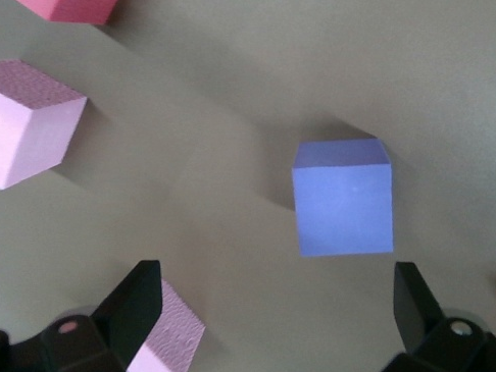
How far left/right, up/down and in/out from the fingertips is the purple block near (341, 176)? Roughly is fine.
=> 3 cm to the right / 3 cm up / 8 cm forward.
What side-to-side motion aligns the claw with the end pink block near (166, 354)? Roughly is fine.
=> 9 cm to the left.
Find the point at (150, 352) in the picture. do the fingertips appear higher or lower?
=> Higher.
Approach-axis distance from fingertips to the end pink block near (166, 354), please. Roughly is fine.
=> ~12 cm.
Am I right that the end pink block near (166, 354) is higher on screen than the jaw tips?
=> No.
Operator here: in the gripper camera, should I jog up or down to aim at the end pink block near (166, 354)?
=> Down.
